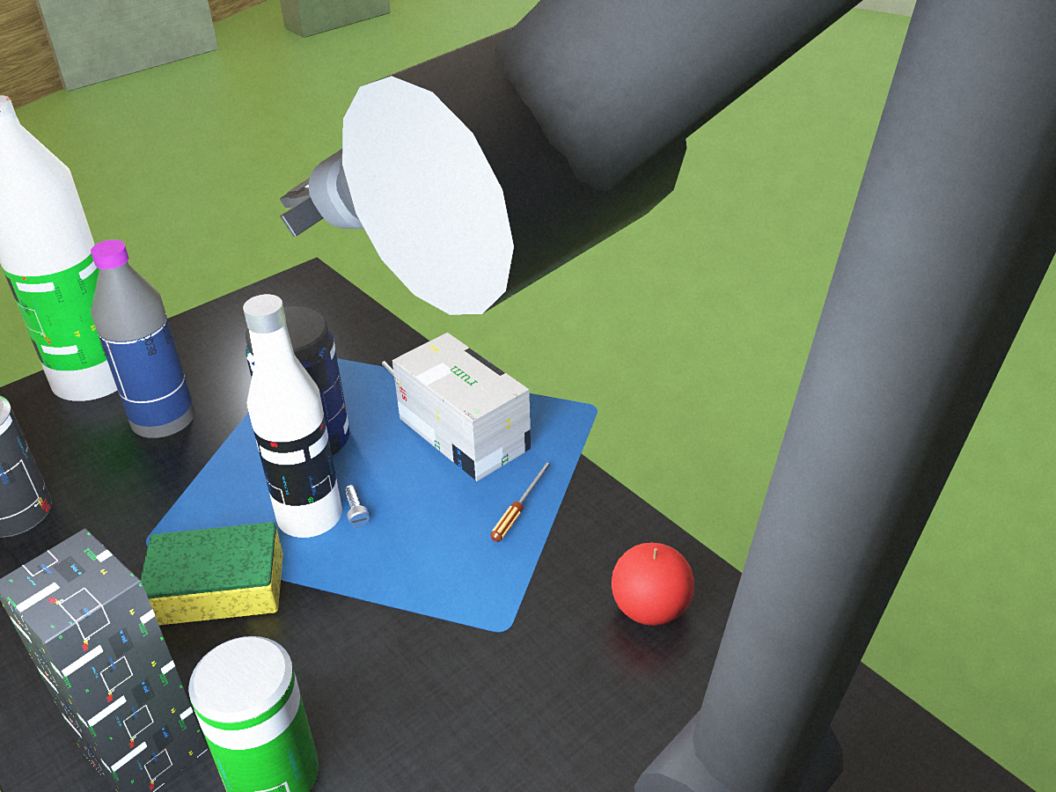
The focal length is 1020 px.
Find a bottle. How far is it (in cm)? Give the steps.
Pixel: (289, 427)
Opposite edges: (251, 422), (322, 408)
Apparent size = √((322 - 251)² + (422 - 408)²) = 72 px
Real size ≈ 5.8 cm
Distance = focal length · real size / apparent size = 1020 · 5.8 / 72 = 82.2 cm
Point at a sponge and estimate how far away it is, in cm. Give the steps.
Pixel: (213, 573)
Opposite edges: (207, 529), (217, 618)
Apparent size = √((217 - 207)² + (618 - 529)²) = 90 px
Real size ≈ 7.7 cm
Distance = focal length · real size / apparent size = 1020 · 7.7 / 90 = 87.3 cm
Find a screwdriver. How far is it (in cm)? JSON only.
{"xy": [514, 510], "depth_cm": 92.2}
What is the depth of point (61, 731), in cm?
77.0
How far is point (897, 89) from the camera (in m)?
0.325
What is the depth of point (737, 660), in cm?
51.7
